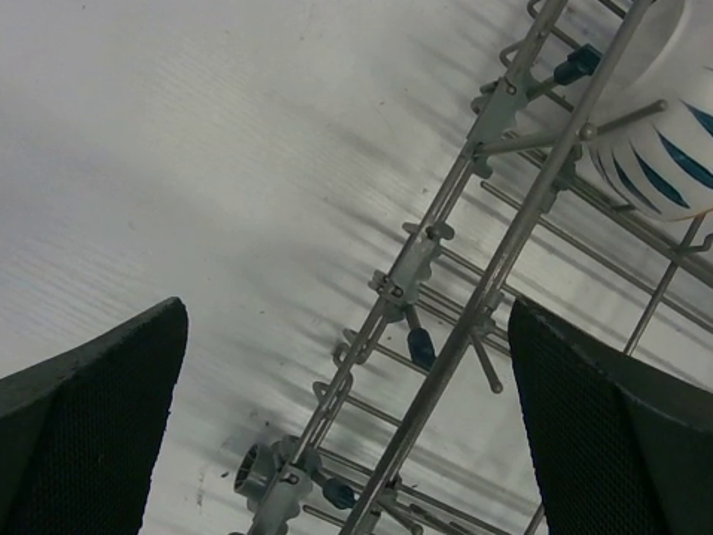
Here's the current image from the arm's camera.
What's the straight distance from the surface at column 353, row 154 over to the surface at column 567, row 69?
~5.0 inches.
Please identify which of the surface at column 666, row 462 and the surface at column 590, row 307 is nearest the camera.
The surface at column 666, row 462.
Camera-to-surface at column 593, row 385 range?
~3.8 inches.
